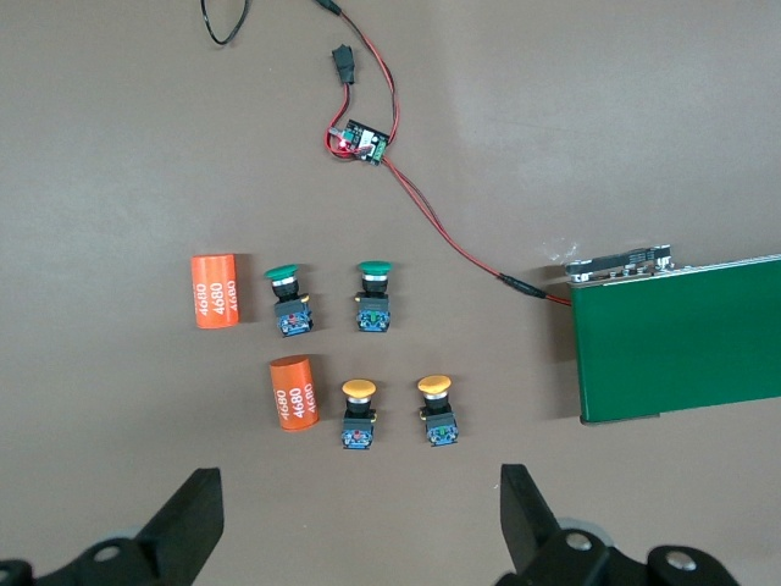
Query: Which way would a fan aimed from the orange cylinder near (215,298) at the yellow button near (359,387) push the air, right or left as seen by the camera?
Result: right
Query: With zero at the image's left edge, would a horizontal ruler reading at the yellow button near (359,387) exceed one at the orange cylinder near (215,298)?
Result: yes
